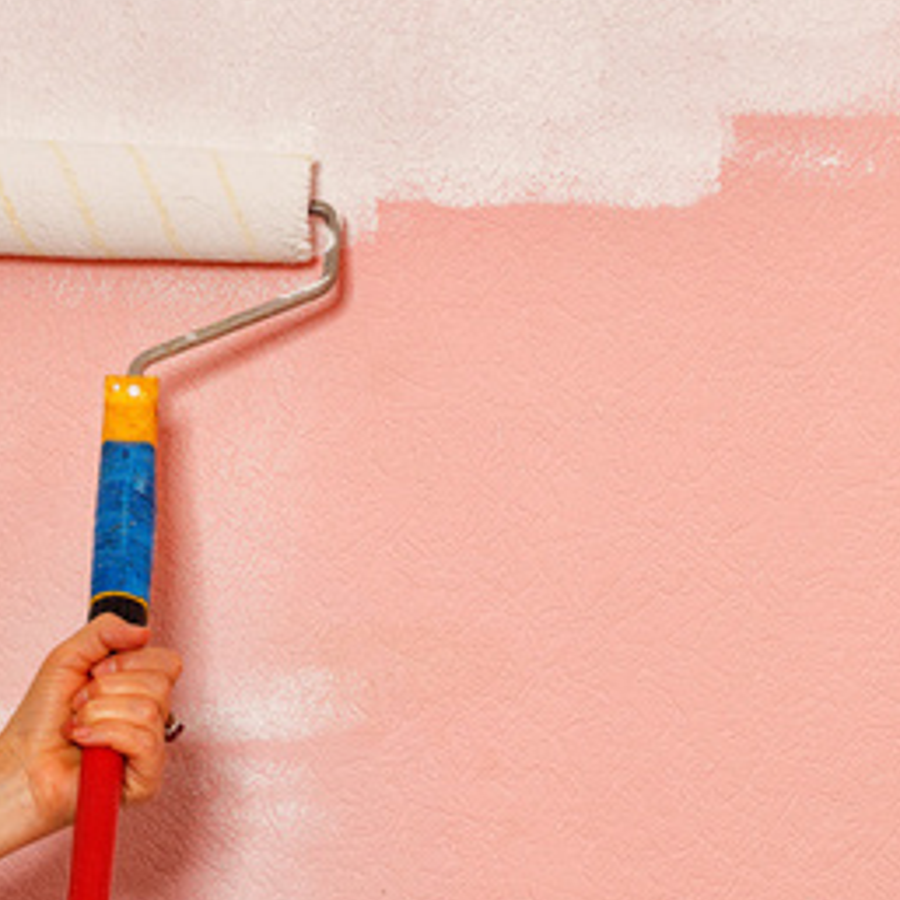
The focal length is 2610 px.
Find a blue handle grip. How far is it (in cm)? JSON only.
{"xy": [124, 530], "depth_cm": 130.6}
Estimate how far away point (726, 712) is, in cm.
144.6
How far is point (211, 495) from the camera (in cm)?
143.3
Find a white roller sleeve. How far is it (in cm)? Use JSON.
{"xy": [68, 197], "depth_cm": 138.3}
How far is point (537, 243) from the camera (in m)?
1.437
